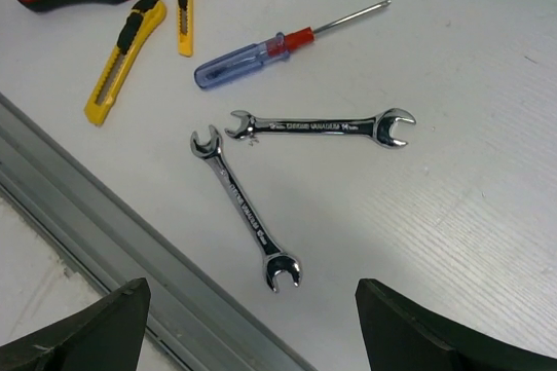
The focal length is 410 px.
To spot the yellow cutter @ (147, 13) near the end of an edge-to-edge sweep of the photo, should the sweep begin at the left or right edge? Right
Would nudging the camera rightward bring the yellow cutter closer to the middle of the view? No
